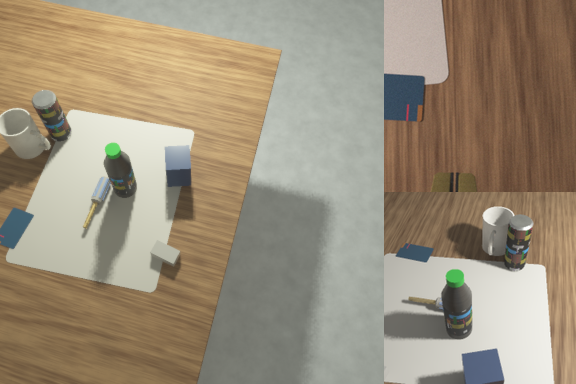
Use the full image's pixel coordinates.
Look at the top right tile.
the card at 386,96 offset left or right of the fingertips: 0.09m left.
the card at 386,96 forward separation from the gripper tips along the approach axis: 0.18m.
